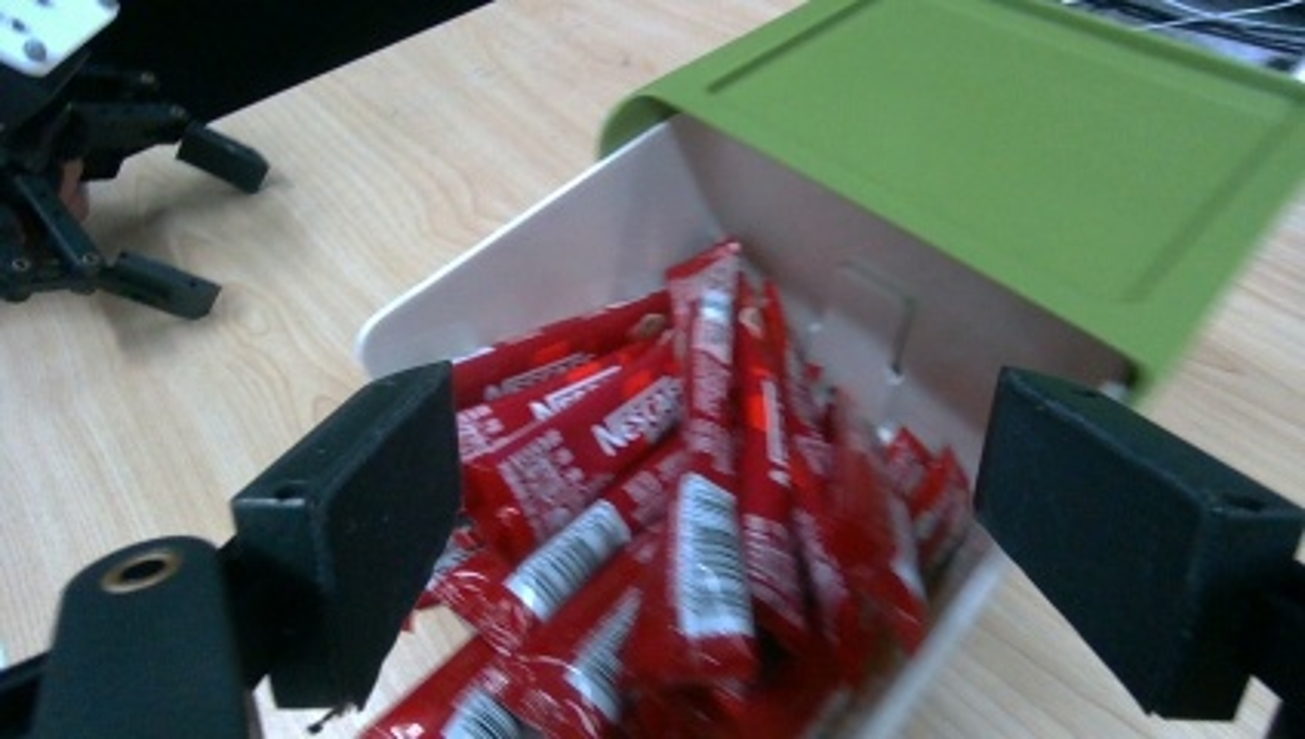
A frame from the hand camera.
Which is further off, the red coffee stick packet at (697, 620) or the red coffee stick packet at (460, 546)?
the red coffee stick packet at (460, 546)
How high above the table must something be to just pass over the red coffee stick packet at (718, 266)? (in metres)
about 0.084 m
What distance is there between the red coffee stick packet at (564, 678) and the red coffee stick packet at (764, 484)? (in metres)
about 0.058 m
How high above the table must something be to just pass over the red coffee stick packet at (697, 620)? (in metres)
about 0.110 m
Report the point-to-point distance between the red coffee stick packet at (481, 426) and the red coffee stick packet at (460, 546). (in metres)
about 0.030 m
